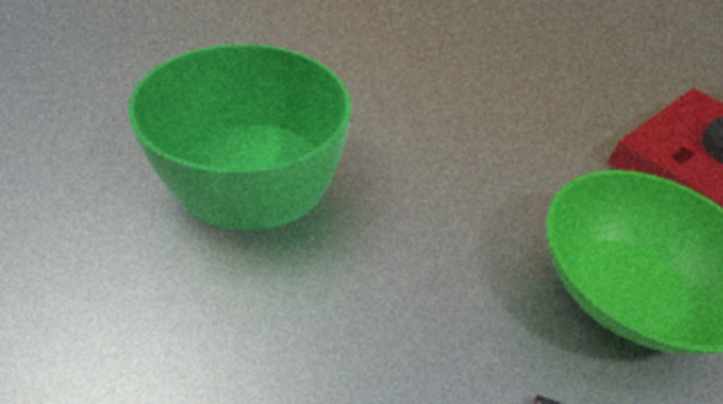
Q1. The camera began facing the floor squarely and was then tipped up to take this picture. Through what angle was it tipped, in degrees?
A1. 44

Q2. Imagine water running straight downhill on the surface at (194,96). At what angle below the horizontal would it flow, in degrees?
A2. 78

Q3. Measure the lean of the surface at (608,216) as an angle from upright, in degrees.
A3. 45

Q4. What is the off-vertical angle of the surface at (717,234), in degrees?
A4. 28

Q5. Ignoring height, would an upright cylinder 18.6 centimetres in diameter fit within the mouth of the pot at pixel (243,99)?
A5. nope

